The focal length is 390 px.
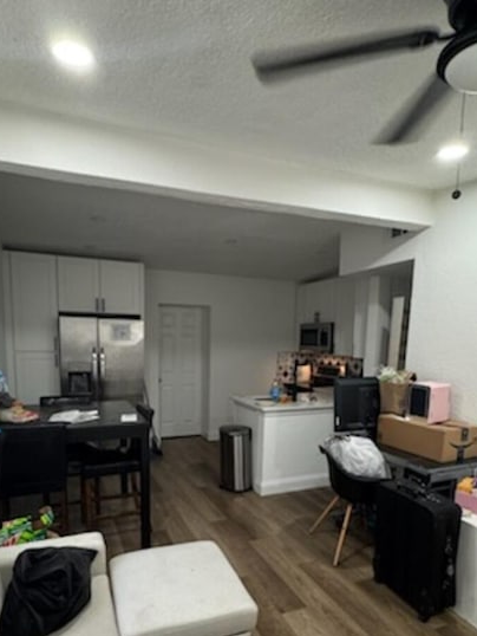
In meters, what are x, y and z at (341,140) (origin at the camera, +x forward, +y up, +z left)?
(2.46, 0.95, -0.58)

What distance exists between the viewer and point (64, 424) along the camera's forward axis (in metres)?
2.42

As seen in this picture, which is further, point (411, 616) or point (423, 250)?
point (423, 250)

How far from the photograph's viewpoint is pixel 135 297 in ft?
16.7

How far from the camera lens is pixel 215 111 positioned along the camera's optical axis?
218 centimetres

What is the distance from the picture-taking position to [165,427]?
587cm

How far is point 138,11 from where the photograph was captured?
1.55 m

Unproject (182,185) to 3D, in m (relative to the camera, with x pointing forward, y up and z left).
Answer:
(2.51, 0.74, 0.34)

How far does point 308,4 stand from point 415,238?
94.5 inches

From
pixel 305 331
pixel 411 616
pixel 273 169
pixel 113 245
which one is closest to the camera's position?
pixel 411 616

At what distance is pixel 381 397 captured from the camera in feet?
10.6

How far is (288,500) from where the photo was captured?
3610 millimetres

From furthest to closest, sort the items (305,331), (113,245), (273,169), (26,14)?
1. (305,331)
2. (113,245)
3. (273,169)
4. (26,14)

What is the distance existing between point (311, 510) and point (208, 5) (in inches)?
137

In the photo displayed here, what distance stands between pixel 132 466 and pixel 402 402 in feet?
7.16

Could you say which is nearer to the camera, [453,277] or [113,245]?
[453,277]

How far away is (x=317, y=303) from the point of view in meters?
6.06

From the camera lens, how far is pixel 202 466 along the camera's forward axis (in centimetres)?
462

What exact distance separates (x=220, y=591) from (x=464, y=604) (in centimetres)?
157

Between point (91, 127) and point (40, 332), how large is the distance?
9.84 ft

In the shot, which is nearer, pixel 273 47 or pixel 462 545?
pixel 273 47

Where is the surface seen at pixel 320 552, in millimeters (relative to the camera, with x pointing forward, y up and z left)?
(2663, -1759, -615)

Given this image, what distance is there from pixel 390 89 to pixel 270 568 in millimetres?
2778
